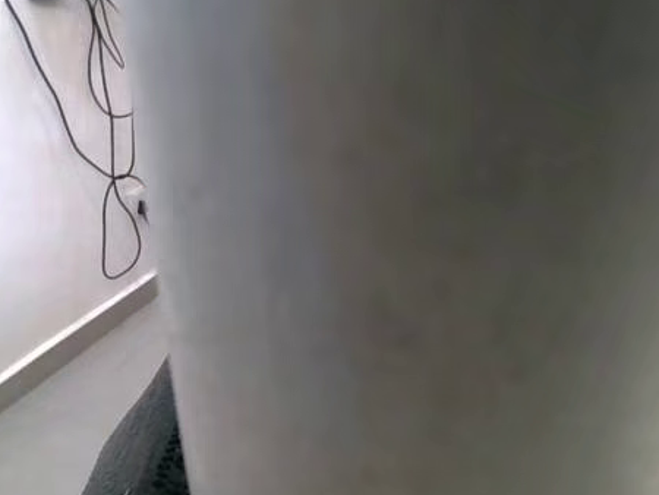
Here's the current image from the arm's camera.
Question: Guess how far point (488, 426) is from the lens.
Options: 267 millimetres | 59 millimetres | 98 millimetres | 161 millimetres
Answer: 59 millimetres

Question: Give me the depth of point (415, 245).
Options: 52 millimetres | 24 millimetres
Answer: 52 millimetres

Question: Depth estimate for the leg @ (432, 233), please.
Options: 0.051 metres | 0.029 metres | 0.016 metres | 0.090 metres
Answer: 0.051 metres

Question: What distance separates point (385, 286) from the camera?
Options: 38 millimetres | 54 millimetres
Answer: 54 millimetres

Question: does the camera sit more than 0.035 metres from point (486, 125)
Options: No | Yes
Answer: Yes

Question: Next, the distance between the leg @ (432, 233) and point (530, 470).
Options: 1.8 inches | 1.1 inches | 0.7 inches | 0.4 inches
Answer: 1.1 inches

